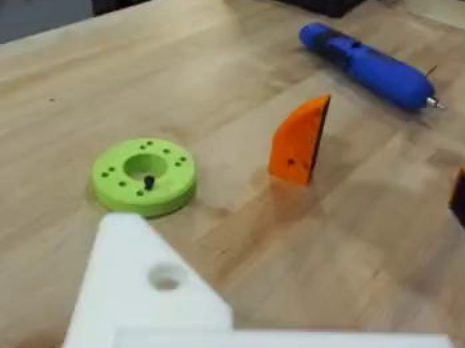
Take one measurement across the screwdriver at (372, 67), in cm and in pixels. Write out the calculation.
Real size: about 4.2 cm
Endpoints: (363, 85), (380, 53)
Size in the image = sqrt((380 - 363)^2 + (85 - 53)^2) = 36 px
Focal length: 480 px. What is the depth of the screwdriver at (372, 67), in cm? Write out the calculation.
Depth = focal length * real size / size in the image = 480 * 4.2 / 36 = 56.0 cm
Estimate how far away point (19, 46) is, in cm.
62.1
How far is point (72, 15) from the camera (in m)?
1.59
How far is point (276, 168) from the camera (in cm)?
45.1
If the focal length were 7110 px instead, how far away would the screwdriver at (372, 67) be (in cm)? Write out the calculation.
Depth = focal length * real size / size in the image = 7110 * 4.2 / 36 = 829.5 cm
